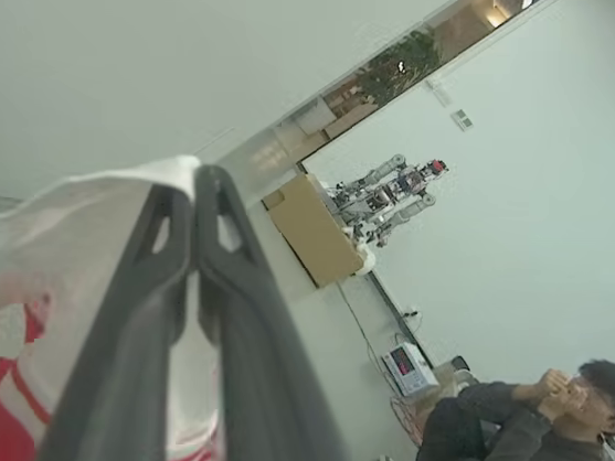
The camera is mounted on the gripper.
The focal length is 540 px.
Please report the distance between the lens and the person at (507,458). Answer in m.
1.939 m

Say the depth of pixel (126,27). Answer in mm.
733 mm

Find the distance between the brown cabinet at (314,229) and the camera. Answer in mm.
3129 mm

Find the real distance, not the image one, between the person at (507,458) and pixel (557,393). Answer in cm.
25.3 cm

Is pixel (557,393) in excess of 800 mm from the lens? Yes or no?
yes

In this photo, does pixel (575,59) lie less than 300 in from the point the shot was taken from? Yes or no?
yes

